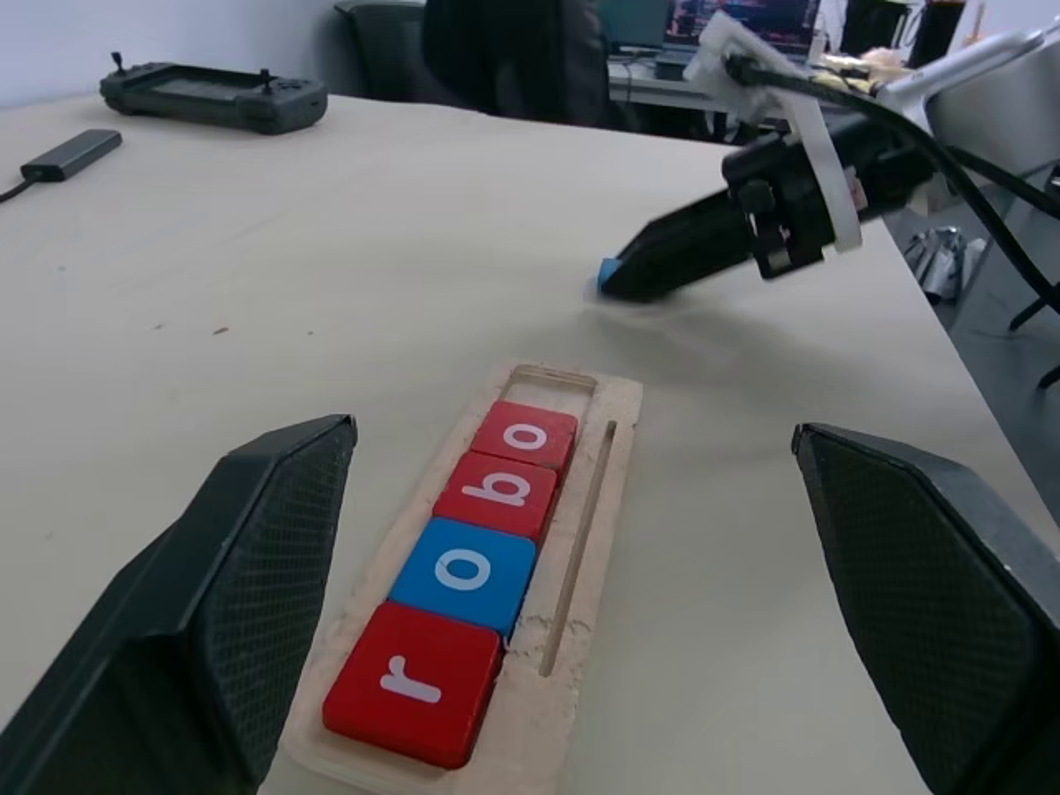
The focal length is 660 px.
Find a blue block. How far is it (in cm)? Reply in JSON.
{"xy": [466, 572], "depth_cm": 16.5}
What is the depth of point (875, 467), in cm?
7.8
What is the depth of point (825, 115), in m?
0.255
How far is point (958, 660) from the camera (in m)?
0.066
